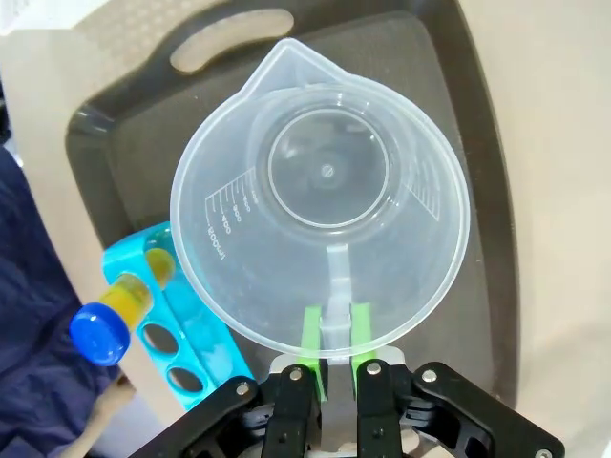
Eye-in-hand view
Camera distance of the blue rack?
Roughly 0.239 m from the viewpoint.
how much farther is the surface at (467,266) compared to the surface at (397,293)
Roughly 0.113 m.
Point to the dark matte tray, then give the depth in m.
(482,297), 0.253 m
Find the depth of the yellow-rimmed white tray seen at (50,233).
I can't tell, because I don't see any yellow-rimmed white tray.
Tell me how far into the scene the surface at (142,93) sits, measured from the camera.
I'd say 0.210 m.
